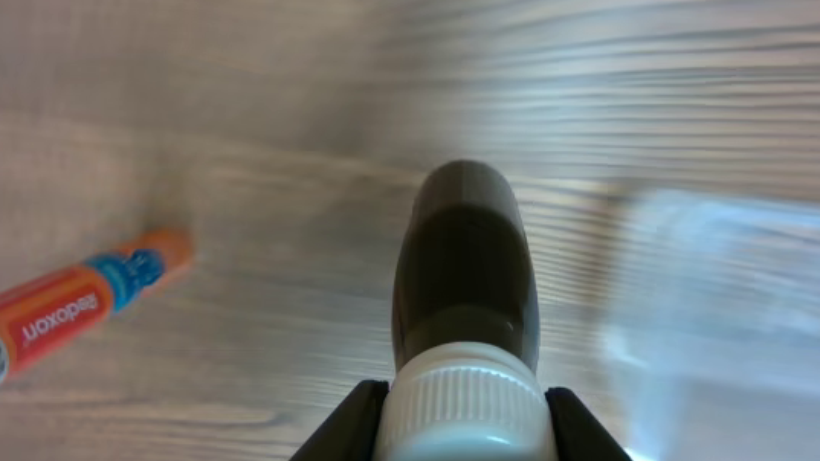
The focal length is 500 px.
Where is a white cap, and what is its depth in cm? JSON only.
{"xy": [466, 446], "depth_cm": 7.0}
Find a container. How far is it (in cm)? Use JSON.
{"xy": [778, 328], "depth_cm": 28.9}
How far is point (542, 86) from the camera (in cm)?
25.2
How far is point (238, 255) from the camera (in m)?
0.273
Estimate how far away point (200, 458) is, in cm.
30.6
